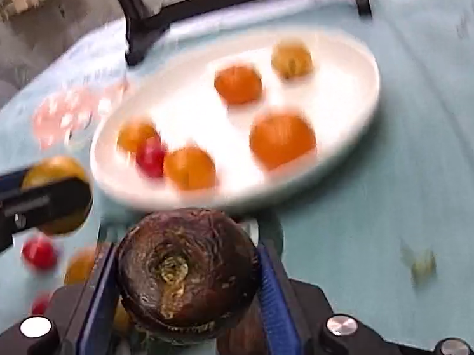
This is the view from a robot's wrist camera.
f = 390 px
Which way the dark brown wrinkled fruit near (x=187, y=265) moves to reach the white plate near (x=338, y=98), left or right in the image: right.
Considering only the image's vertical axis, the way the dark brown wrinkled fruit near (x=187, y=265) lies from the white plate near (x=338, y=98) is down.
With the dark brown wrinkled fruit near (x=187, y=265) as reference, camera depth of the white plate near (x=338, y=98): farther.
